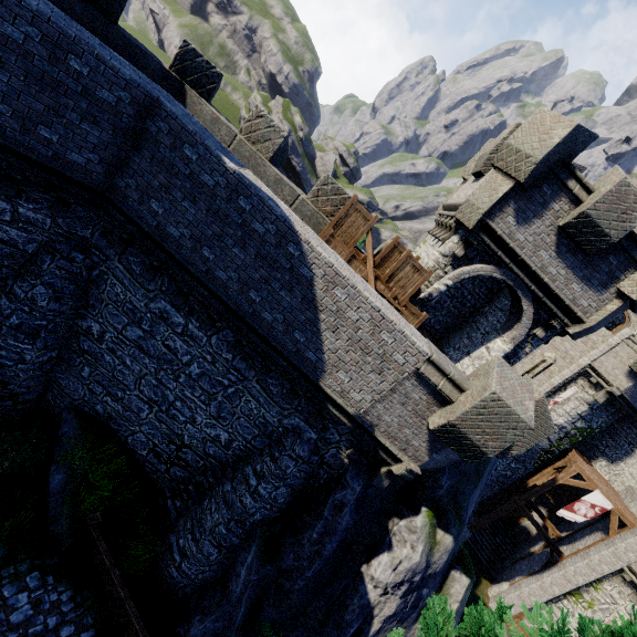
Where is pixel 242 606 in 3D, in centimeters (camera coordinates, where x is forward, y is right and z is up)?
(986, -219, -829)

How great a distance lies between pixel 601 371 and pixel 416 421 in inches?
763

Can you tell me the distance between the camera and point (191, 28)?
234 feet

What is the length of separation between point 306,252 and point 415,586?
10457 mm

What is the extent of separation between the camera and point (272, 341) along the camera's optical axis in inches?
350

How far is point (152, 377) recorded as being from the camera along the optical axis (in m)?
10.6

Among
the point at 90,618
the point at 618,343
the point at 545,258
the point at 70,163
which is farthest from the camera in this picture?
the point at 618,343

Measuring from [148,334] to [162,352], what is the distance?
2.04 ft

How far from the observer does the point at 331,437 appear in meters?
10.1

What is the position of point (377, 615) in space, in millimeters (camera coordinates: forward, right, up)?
(10016, 1721, -8696)

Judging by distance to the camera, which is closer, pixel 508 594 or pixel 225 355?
pixel 225 355

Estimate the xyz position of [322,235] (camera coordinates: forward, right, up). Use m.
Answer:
(11.56, 0.12, 2.68)

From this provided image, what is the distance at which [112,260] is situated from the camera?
31.6ft

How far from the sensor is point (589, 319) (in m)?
11.3

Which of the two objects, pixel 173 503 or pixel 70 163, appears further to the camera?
pixel 173 503

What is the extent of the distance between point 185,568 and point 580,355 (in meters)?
24.5

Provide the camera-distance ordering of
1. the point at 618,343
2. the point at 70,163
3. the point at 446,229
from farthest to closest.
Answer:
the point at 618,343 > the point at 446,229 > the point at 70,163

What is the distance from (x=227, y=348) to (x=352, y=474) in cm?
504

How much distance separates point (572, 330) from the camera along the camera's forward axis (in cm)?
1156

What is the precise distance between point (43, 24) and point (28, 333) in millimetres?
7138

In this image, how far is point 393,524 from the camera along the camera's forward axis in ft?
35.2

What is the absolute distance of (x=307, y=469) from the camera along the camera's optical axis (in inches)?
401

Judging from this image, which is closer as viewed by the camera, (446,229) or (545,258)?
(545,258)
